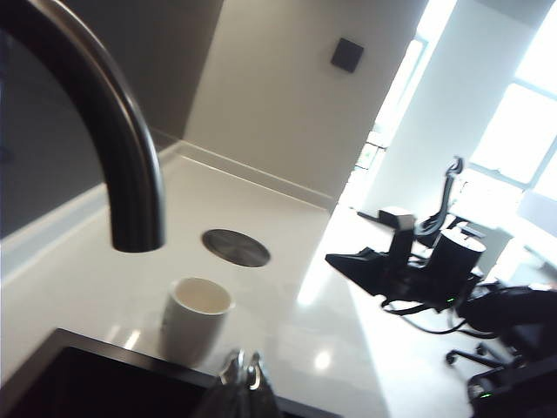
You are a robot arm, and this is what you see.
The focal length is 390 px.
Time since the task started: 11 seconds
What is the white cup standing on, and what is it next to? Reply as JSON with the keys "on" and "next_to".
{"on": "white counter", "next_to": "sink"}

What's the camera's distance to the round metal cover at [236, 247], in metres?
Roughly 0.89 metres.

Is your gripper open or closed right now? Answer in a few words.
It looks closed.

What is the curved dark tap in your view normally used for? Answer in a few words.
Dispensing water.

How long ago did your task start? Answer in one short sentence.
The task started 11 seconds ago.

